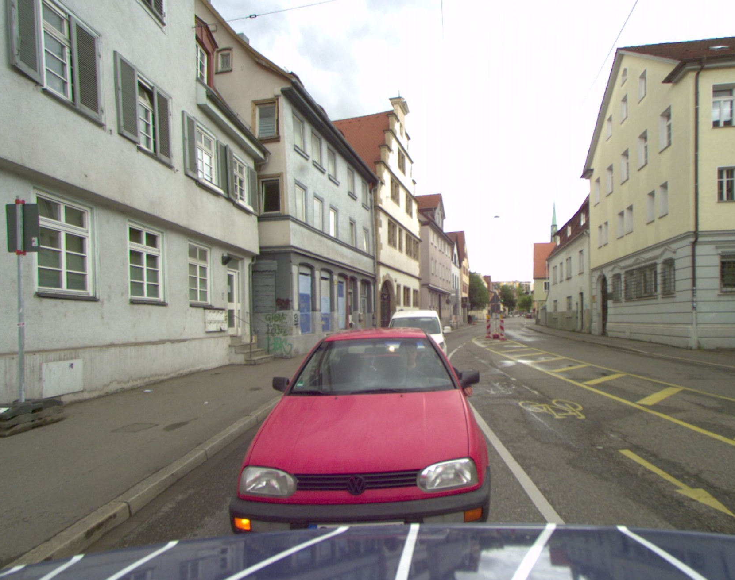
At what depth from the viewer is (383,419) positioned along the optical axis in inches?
116

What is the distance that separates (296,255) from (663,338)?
51.6 feet

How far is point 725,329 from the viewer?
45.0 ft

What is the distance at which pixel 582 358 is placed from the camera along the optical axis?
1380 centimetres

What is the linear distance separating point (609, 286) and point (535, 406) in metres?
19.7

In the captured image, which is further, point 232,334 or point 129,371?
point 232,334

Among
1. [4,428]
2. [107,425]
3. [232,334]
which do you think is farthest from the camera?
[232,334]

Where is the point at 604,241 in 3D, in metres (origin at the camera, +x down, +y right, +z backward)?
(-3.00, 14.58, -23.40)

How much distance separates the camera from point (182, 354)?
10140 millimetres

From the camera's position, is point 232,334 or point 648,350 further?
point 648,350

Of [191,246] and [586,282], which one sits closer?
[191,246]

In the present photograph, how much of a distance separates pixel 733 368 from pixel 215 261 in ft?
50.4

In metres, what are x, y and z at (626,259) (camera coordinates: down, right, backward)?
(-1.68, 13.88, -20.14)

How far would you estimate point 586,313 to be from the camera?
2682 centimetres

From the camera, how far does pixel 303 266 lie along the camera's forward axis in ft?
51.5

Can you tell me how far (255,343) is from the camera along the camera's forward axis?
1417cm

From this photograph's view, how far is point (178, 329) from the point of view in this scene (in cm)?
1026

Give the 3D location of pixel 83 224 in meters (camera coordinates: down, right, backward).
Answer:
(-1.12, -4.92, -7.93)

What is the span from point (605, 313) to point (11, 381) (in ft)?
89.0

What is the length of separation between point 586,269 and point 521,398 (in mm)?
23572

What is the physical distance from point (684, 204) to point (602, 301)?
11020 mm

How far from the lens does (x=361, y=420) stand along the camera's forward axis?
2970 mm

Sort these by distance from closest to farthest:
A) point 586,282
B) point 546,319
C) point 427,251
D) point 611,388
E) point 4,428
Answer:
point 4,428, point 611,388, point 586,282, point 427,251, point 546,319
